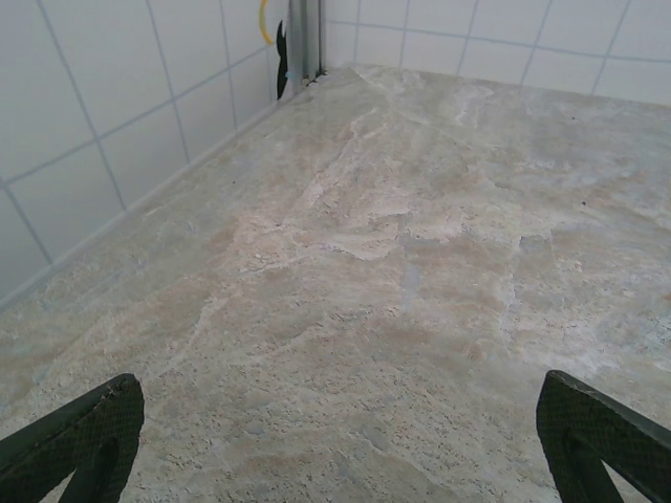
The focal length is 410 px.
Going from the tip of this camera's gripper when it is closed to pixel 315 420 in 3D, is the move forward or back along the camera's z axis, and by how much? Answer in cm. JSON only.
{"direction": "forward", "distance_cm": 6.5}

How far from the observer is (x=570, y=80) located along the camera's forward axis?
17.73 inches

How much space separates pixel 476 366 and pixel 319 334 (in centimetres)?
7.1

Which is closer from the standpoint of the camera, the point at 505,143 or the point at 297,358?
the point at 297,358

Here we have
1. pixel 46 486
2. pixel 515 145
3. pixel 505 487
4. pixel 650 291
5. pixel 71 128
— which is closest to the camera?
pixel 46 486

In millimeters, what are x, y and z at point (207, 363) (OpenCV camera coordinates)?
(-56, 48, 180)

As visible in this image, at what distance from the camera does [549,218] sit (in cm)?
26.2

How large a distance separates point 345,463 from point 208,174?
0.743 feet

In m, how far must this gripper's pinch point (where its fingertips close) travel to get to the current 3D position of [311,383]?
0.08

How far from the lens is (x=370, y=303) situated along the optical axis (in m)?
0.21

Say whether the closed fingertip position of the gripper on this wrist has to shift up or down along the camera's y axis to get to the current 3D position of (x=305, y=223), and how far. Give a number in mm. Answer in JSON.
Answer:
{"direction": "up", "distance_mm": 51}

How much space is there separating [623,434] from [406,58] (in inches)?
20.29

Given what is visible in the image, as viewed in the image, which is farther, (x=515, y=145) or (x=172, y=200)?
(x=515, y=145)

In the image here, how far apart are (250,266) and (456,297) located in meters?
0.11

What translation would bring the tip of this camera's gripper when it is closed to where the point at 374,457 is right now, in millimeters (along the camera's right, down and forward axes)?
(14, 42, 54)

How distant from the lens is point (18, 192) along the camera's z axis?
25.4cm

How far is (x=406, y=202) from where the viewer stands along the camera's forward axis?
0.28m

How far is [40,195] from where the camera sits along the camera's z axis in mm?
268

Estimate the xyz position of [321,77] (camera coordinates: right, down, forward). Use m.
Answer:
(-0.015, -0.201, 0.467)

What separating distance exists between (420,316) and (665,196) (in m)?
0.22

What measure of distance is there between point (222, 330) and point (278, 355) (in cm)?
3.1

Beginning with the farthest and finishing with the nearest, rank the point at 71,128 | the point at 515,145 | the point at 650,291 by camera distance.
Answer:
the point at 515,145
the point at 71,128
the point at 650,291

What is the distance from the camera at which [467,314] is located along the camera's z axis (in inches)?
7.92

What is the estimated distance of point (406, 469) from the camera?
14.6cm

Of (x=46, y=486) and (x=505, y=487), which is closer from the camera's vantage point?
(x=46, y=486)

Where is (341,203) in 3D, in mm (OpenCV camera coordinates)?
(5, -33, 273)

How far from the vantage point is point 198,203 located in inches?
10.73
